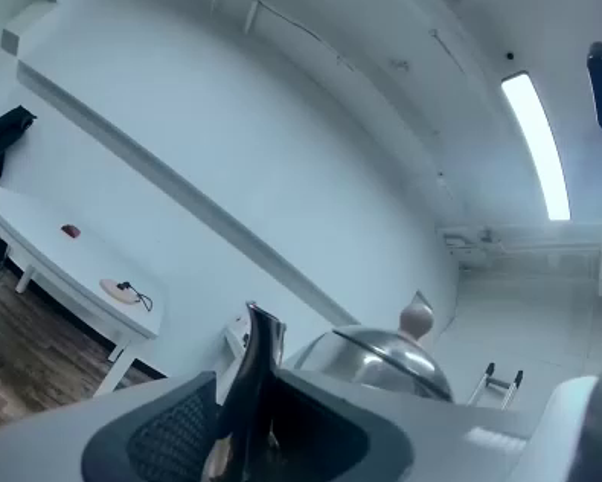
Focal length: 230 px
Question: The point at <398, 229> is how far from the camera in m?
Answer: approx. 2.45 metres

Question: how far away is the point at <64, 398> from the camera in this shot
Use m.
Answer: approx. 0.61 metres

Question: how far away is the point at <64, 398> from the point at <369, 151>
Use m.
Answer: approx. 3.06 metres

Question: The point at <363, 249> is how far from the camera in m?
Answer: approx. 2.20 metres

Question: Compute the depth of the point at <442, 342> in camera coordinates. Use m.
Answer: approx. 2.70 metres

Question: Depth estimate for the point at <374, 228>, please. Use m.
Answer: approx. 2.28 metres

